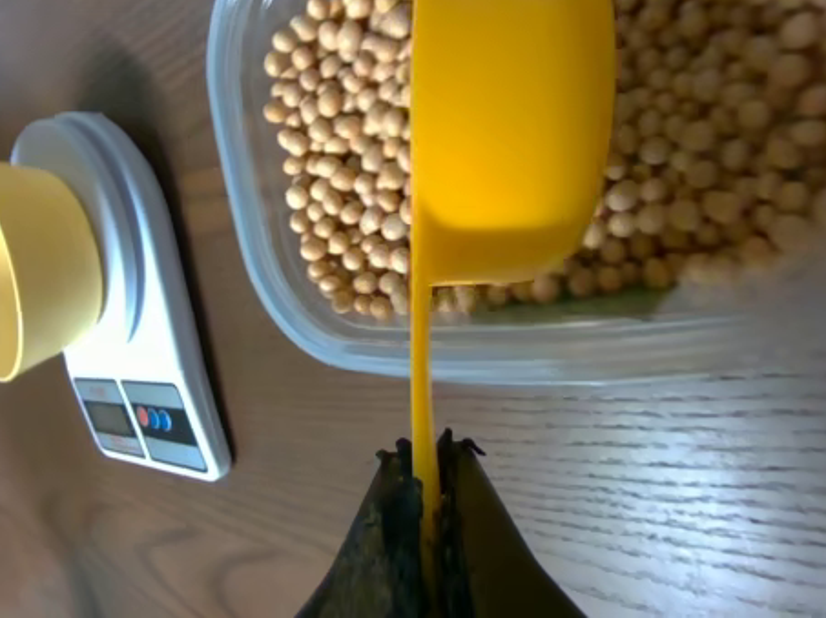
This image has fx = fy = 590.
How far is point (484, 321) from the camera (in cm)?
14.1
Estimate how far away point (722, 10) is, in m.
0.121
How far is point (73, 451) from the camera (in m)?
0.497
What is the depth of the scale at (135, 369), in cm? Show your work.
Actual span ≈ 21.7 cm
Edge pixels: (70, 113), (165, 471)
Span in pixels = √((165 − 70)² + (471 − 113)²) = 370 px
Distance = focal length × actual span ÷ span in pixels = 590 × 21.7 ÷ 370 = 34.6 cm
